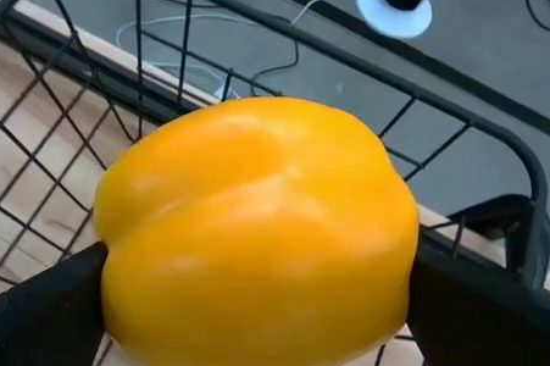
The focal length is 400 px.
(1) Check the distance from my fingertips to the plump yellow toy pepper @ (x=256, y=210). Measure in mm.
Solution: 30 mm
